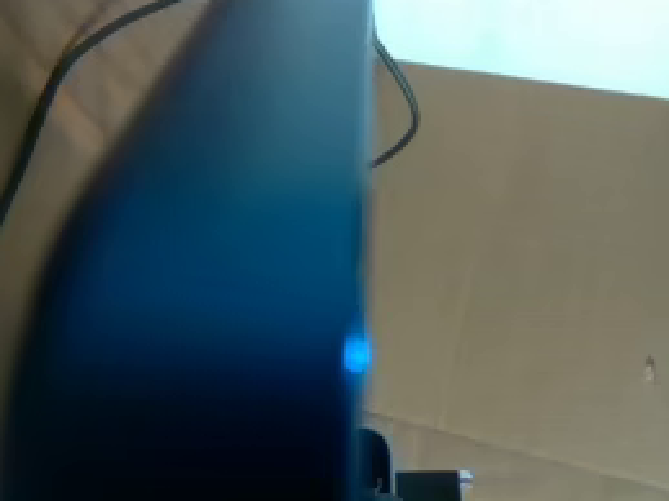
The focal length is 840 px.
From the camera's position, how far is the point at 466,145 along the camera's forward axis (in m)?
0.962

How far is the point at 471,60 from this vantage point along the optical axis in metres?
0.969

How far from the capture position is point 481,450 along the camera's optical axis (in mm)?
869

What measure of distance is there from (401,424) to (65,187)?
0.575 meters

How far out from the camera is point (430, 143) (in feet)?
3.189

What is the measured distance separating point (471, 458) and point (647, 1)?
1.565ft

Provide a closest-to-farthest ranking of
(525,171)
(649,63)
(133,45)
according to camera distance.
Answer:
(133,45) < (649,63) < (525,171)

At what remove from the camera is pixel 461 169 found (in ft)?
3.132

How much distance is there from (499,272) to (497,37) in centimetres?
25.4

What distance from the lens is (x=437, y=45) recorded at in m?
0.955

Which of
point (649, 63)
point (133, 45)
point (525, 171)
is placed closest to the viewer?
point (133, 45)

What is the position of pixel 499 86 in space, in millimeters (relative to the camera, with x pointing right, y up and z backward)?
(190, 190, -972)

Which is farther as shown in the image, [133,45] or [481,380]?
[481,380]

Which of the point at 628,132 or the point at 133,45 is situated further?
the point at 628,132

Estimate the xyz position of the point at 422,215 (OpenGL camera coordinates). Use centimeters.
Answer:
(9.8, 4.0, -95.0)

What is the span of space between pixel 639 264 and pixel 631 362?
0.104m

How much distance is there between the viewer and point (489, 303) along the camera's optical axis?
0.909 metres

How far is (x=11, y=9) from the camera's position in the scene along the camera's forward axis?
0.328m

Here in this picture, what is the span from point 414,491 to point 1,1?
245mm

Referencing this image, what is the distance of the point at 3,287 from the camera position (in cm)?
36.7

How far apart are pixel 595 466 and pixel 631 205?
27.6cm

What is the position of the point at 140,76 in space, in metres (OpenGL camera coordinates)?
(-0.104, 0.093, -0.447)
